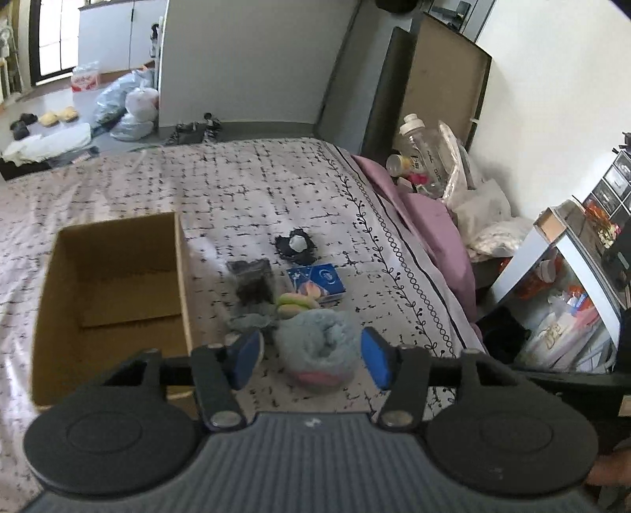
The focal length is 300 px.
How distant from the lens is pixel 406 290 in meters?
0.43

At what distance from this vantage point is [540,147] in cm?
59.8

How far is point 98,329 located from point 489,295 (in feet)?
2.41

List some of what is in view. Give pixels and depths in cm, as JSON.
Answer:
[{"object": "bedspread", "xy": [237, 190], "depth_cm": 49.5}, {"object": "cardboard box", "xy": [113, 293], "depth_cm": 30.1}]

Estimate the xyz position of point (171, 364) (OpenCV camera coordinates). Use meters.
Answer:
(-0.046, 0.033, 0.084)

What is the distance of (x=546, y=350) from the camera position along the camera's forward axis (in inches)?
20.39

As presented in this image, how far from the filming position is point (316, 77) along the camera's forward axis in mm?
1388

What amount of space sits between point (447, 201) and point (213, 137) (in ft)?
3.71

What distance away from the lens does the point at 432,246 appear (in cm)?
53.8

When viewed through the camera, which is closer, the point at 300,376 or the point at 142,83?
the point at 300,376

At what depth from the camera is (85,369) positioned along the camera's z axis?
0.768 ft

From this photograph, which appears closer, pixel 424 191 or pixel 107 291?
pixel 107 291

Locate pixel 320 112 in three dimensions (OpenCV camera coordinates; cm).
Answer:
(5.3, -90.6, 159.3)

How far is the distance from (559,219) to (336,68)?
4.928 feet

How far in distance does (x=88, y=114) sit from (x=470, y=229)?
6.959 ft

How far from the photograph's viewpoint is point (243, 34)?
105.0 centimetres

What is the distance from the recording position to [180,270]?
242 mm

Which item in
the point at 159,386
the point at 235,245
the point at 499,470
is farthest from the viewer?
the point at 235,245
